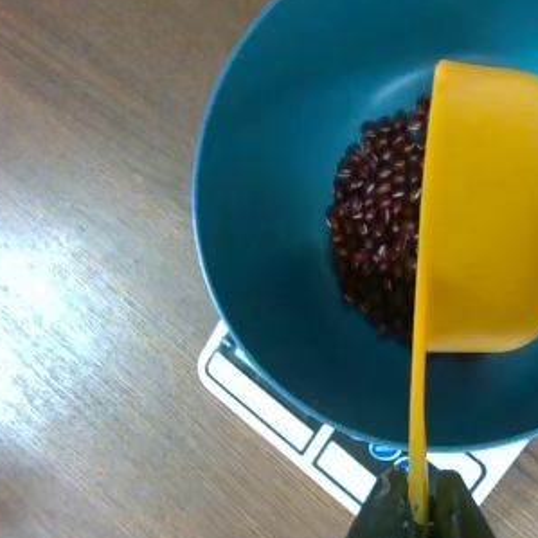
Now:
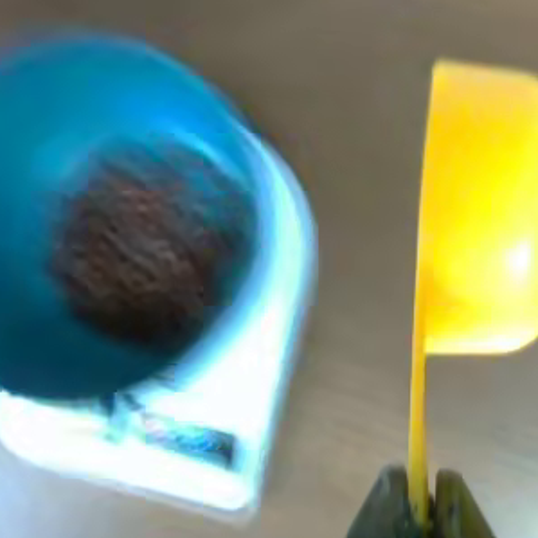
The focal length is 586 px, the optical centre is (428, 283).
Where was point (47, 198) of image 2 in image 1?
[354, 114]
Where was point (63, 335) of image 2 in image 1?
[317, 288]
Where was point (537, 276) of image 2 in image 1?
moved
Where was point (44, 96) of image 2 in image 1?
out of view
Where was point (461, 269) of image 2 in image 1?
moved
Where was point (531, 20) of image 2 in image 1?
out of view
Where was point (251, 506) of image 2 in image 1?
out of view
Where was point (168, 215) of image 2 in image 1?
hidden
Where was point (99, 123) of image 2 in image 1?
[456, 42]
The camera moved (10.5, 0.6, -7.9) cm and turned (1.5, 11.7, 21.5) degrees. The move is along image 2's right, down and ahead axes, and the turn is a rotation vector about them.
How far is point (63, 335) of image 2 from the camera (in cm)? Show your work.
Same point in image 1: (317, 288)
Lens distortion: small
Corrected for the turn = (317, 288) rotated by (-1.5, -11.7, -21.5) degrees = (202, 370)
Parallax in x = 202 - 63 = 139 px
Pixels from centre = 202 - 428 = -226 px
Depth = (focal length * move right - pixels from centre * move ahead) / parallax = (586 * 10.5 - (-226) * (-7.9)) / 139 = (6153 - 1785.4) / 139 = 4367.6 / 139 = 31.4 cm
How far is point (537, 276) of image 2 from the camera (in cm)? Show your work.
Same point in image 1: it moved, so can't triangulate
Estimated depth: about 11.2 cm
